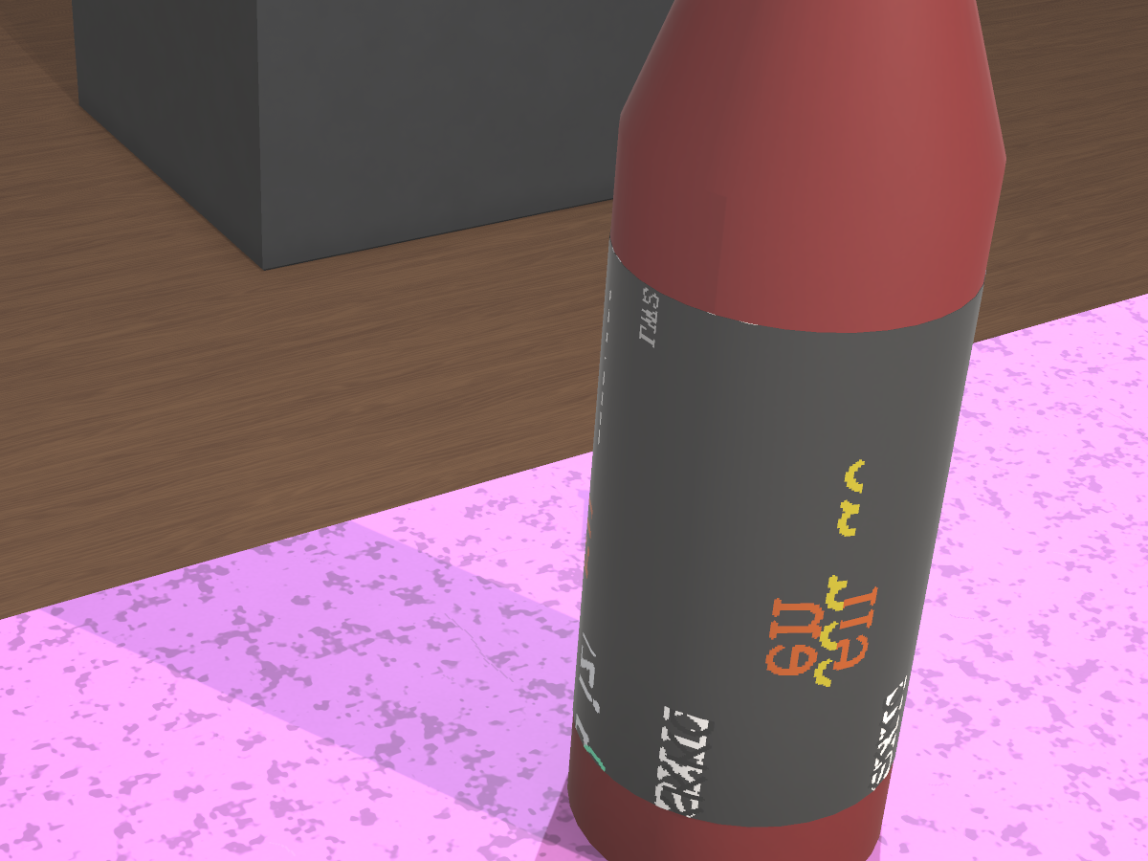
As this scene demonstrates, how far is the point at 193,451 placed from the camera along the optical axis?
1.838 meters

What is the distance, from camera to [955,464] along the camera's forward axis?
1.247 ft

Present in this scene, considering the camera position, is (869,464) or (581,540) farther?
(581,540)

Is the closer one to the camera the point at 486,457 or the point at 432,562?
the point at 432,562

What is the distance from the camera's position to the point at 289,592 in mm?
328

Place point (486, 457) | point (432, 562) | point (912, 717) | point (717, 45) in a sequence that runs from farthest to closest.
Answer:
point (486, 457) → point (432, 562) → point (912, 717) → point (717, 45)

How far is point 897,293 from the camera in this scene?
222 millimetres

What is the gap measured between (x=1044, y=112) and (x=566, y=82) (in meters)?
0.878

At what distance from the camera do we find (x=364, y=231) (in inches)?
88.25

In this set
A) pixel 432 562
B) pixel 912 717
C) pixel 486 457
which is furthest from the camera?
pixel 486 457

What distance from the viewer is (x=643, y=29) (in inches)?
91.96

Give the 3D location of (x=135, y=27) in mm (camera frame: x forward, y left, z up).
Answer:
(2349, 543, 499)

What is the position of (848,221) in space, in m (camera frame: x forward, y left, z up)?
(0.216, -0.031, 0.024)

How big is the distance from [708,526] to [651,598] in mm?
16

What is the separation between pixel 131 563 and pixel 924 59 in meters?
1.523

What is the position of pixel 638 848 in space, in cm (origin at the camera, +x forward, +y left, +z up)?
(26.9, -0.9, -5.9)

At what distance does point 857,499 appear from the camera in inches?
9.29

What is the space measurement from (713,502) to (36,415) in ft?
5.678

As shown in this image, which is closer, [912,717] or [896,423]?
[896,423]

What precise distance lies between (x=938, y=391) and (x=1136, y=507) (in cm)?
15.1

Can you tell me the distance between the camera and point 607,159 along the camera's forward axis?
2399mm

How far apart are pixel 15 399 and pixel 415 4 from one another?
2.083 feet

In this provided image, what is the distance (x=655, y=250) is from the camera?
228mm
